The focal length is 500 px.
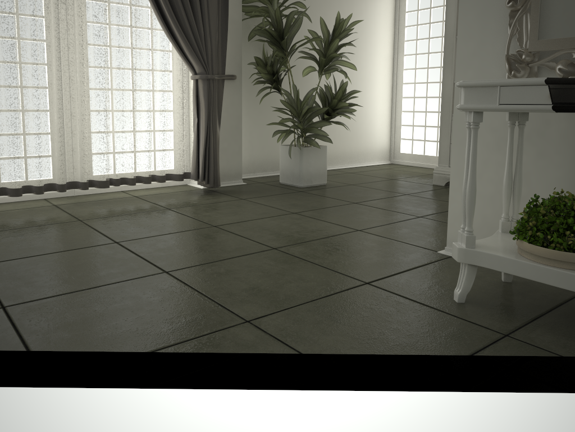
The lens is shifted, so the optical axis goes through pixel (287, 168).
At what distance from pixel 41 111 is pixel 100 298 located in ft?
6.73

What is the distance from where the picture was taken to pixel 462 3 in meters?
2.28

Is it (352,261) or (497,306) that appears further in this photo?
(352,261)

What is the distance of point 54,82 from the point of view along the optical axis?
135 inches

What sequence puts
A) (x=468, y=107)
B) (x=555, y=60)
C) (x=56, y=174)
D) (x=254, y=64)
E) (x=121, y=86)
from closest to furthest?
1. (x=468, y=107)
2. (x=555, y=60)
3. (x=56, y=174)
4. (x=121, y=86)
5. (x=254, y=64)

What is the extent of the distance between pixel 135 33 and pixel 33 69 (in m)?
0.77

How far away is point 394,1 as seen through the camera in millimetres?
6043

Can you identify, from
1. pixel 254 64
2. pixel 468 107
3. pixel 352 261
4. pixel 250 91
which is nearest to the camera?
pixel 468 107

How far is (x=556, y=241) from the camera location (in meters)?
1.56

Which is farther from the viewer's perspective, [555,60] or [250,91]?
[250,91]

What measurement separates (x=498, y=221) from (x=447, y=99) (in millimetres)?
2458

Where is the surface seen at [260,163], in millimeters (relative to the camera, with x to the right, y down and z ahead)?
(-270, -57, 5027)

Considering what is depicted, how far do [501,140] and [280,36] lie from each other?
240 cm

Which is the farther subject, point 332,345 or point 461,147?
point 461,147

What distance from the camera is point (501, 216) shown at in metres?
2.21

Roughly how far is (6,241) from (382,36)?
4.70 metres

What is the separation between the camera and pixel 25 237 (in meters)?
2.66

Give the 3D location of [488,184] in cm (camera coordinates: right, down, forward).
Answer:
(91, 7, 225)

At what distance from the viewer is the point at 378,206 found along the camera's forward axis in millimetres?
3583

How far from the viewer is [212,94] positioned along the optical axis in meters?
3.94

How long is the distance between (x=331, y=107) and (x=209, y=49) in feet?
3.99

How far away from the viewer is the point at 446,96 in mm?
4481

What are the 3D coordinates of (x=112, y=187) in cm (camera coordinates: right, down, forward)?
(-142, 15, 404)
